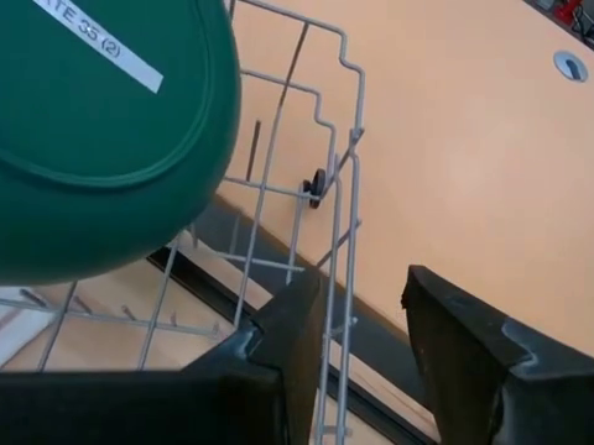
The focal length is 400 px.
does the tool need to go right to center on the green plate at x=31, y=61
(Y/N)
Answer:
N.
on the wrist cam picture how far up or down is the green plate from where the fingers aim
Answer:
Up by 0.059 m.
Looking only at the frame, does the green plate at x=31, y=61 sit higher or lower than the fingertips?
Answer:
Higher.
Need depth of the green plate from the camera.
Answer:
0.137 m.
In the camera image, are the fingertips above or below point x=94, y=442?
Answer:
Above.
